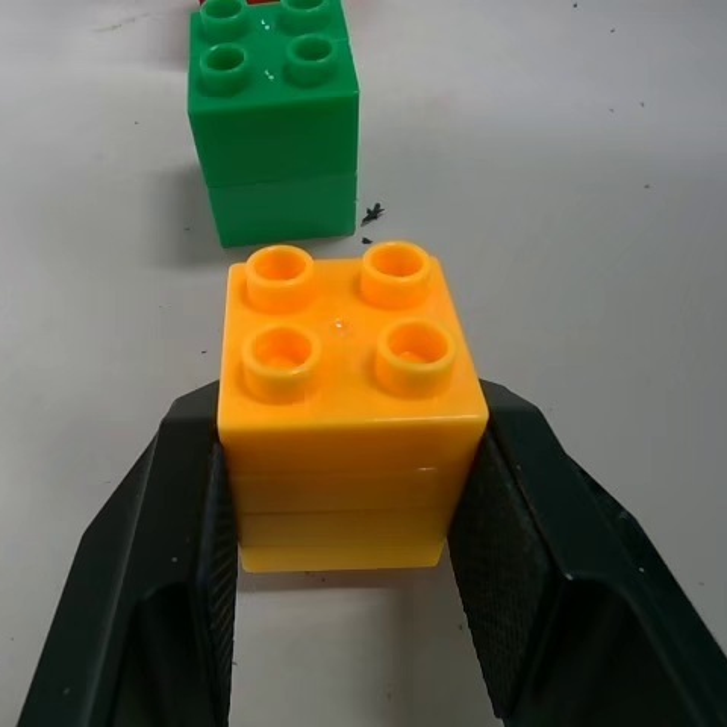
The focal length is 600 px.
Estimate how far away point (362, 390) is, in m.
0.071
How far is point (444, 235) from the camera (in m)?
0.141
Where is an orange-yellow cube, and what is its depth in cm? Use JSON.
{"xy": [349, 400], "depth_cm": 7.0}
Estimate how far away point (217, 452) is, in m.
0.070
